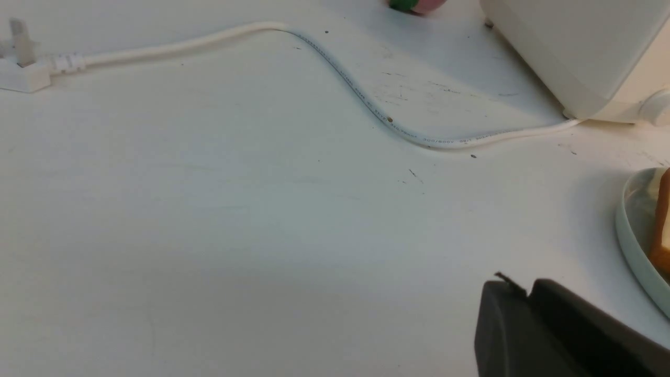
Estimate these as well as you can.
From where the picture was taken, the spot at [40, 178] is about 0.221 m away.
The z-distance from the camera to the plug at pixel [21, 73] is 0.254 m.
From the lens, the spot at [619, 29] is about 0.364 m away.
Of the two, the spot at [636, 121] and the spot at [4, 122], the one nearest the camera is the spot at [4, 122].
